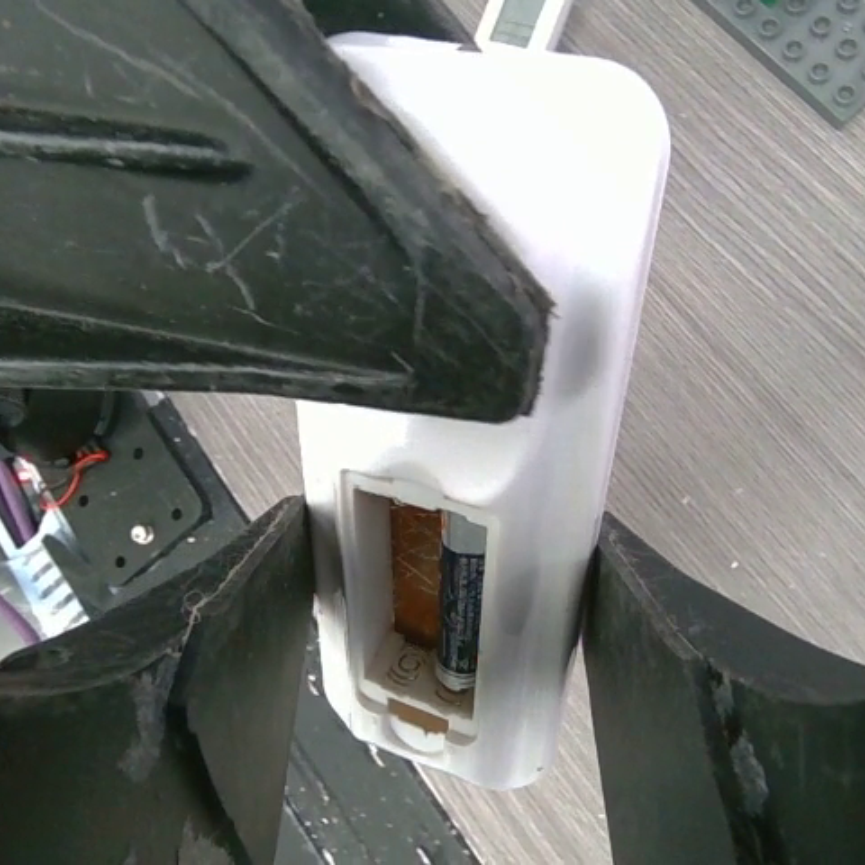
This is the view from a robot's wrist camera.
What's the distance between the gripper's fingertips and the dark battery at (465, 539) (cm)?
Answer: Something like 3.3 centimeters.
